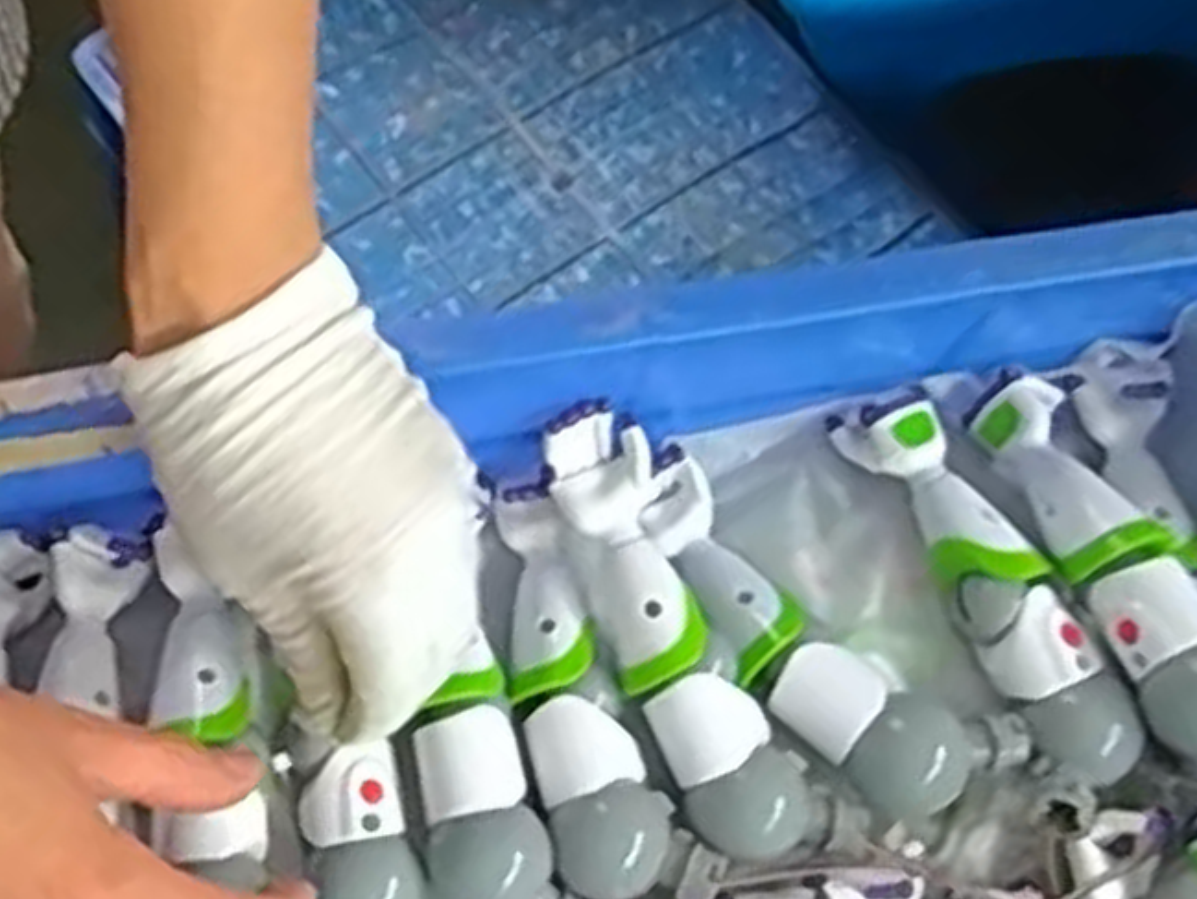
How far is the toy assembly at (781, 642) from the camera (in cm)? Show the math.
Opposite edges: (650, 504), (954, 802)
Actual span ≈ 13.5 cm
Span in pixels = sqrt((954 - 650)^2 + (802 - 504)^2) = 426 px
Focal length ≈ 1460 px
Depth = focal length * actual span / span in pixels = 1460 * 13.5 / 426 = 46.3 cm
